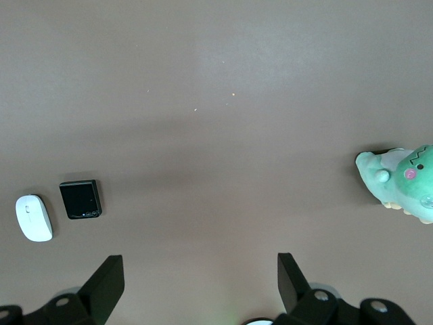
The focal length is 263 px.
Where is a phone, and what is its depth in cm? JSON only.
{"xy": [80, 199], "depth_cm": 55.1}
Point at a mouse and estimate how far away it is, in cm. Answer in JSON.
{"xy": [34, 217], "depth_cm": 55.2}
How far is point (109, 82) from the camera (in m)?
0.502
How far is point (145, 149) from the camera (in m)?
0.539
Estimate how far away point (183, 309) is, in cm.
65.2
